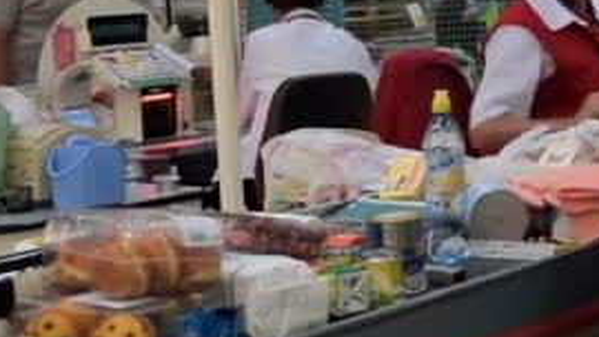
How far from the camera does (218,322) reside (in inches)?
83.3

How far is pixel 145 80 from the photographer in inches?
175

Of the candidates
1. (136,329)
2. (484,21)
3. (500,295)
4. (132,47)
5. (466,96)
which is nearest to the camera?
(136,329)

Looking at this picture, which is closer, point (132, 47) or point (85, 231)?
point (85, 231)

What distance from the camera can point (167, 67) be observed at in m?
4.58

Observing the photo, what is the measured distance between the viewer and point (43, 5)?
5351mm

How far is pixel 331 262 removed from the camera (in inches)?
94.0

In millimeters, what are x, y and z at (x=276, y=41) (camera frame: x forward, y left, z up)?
(5115, 81, 446)

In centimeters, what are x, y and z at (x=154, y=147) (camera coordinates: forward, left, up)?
(436, 43, 6)

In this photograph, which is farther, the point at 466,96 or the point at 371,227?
the point at 466,96

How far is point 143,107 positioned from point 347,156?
132 cm

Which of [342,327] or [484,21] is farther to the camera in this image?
[484,21]

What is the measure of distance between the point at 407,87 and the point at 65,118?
1.12 metres

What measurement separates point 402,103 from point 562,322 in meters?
1.46

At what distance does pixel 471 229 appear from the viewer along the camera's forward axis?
9.07 ft

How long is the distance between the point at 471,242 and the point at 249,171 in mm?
2077

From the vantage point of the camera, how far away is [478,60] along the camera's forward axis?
7047mm

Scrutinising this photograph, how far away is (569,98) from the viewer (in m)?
3.59

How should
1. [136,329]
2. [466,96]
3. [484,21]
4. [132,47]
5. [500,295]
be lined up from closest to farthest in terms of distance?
[136,329] → [500,295] → [466,96] → [132,47] → [484,21]

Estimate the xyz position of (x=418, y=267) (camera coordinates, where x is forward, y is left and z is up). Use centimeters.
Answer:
(246, -20, -17)

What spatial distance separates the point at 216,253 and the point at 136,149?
212cm

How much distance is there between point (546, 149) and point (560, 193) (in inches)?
10.8

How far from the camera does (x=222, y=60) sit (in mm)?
2961
